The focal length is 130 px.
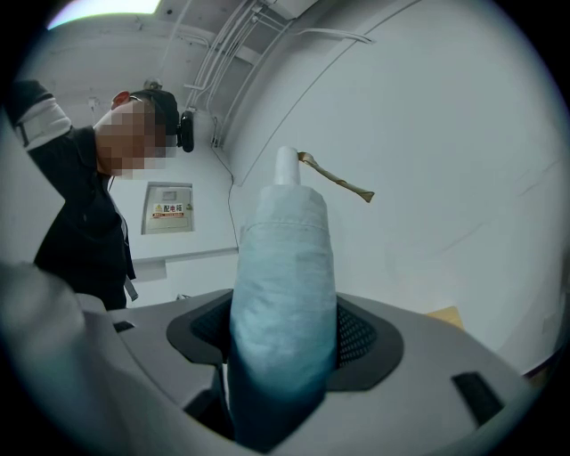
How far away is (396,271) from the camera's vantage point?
44.4 cm

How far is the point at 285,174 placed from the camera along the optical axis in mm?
126

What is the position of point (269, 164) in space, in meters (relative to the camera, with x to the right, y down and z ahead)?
(-0.132, -0.503, 1.034)

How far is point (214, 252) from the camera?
1160 mm

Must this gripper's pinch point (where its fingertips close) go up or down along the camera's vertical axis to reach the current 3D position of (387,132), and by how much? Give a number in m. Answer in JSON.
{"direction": "up", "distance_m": 0.454}

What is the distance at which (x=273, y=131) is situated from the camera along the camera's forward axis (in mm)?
967

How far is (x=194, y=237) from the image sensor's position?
107.4 centimetres

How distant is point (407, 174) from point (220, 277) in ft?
4.687

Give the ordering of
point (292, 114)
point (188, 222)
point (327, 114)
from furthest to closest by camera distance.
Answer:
1. point (188, 222)
2. point (292, 114)
3. point (327, 114)

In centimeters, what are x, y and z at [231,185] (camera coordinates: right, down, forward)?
(-66.2, -49.2, 153.5)

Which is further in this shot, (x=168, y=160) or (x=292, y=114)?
(x=168, y=160)

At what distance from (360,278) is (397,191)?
1.359 ft

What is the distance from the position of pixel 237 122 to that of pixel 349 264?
1.926 metres

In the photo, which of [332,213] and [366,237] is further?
[332,213]

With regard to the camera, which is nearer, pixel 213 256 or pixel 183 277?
pixel 183 277

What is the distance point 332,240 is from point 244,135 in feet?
4.837

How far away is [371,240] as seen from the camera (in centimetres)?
52.4

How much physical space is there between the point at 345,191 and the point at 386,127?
1.139 ft

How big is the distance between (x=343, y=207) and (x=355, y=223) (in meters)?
0.098

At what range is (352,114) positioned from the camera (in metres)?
0.522

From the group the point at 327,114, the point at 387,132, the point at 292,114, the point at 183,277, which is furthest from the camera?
the point at 183,277

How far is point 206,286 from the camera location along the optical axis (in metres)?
0.998

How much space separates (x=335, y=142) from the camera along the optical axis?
0.615m

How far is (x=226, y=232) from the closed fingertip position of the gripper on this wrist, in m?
1.302

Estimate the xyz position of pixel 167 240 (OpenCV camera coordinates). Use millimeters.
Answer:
(-984, 123, 914)

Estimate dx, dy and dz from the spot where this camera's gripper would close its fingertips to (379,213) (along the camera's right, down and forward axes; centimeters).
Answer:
(39.8, -10.7, 38.7)

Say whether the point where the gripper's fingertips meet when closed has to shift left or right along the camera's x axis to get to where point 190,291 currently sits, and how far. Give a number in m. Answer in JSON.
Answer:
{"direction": "left", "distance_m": 0.772}
